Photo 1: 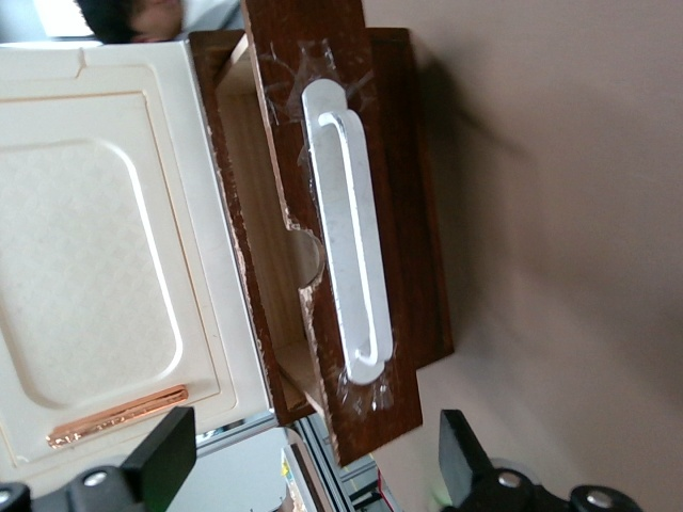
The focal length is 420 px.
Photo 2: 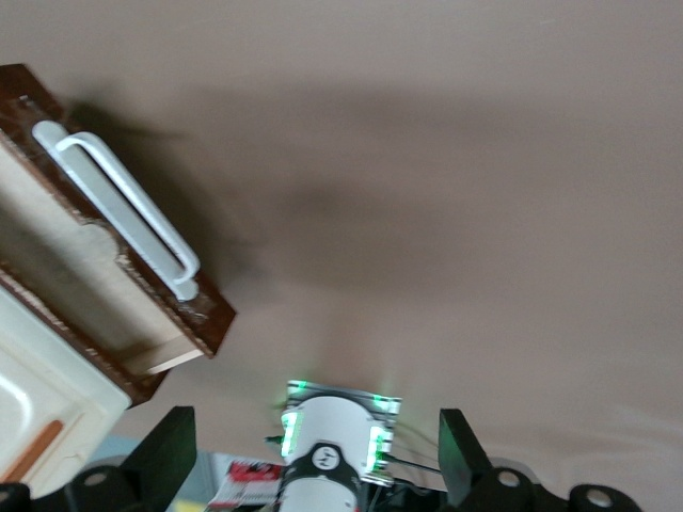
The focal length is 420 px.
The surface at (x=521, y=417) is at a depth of 73cm.
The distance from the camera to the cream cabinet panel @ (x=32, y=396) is 38cm.
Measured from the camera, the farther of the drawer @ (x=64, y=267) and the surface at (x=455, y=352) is the surface at (x=455, y=352).
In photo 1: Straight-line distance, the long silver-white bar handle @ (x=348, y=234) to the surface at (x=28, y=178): 24cm.
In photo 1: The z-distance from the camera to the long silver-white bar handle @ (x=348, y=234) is 28cm.
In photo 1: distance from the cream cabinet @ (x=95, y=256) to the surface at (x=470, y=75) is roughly 34cm
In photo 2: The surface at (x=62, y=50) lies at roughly 48cm from the camera.
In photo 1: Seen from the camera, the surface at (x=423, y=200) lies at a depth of 42cm.
